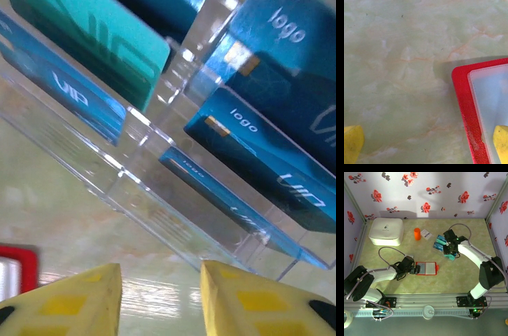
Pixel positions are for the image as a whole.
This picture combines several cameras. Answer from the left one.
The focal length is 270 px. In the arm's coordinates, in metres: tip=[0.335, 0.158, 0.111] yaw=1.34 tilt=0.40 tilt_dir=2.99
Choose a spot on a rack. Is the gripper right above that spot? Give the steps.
Rack: pixel (132, 197)
Where the gripper would land: (165, 215)
Offset right in the image ≈ -0.022 m
Offset up in the image ≈ 0.013 m
Image right, in the arm's axes = (cos(yaw), sin(yaw)) = (cos(1.34), sin(1.34)) = (0.229, 0.973)
Image up, in the arm's axes = (-sin(yaw), cos(yaw)) = (-0.973, 0.229)
Move = offset right * image right + offset up * image up = -0.022 * (0.229, 0.973) + 0.013 * (-0.973, 0.229) = (-0.018, -0.018) m
Goal = tip + move = (0.335, 0.158) + (-0.018, -0.018) = (0.317, 0.140) m
Length of the move = sqrt((-0.018)^2 + (-0.018)^2) = 0.025 m
Lined up (within 0.02 m)? 0.025 >= 0.02, so no
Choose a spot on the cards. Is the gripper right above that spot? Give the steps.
Cards: pixel (279, 182)
Where the gripper would land: (165, 215)
Offset right in the image ≈ 0.053 m
Offset up in the image ≈ 0.028 m
Image right, in the arm's axes = (cos(yaw), sin(yaw)) = (cos(1.34), sin(1.34)) = (0.229, 0.973)
Image up, in the arm's axes = (-sin(yaw), cos(yaw)) = (-0.973, 0.229)
Move = offset right * image right + offset up * image up = 0.053 * (0.229, 0.973) + 0.028 * (-0.973, 0.229) = (-0.015, 0.058) m
Goal = tip + move = (0.335, 0.158) + (-0.015, 0.058) = (0.320, 0.216) m
Length of the move = sqrt((-0.015)^2 + 0.058^2) = 0.060 m
Lined up (within 0.02 m)? 0.060 >= 0.02, so no
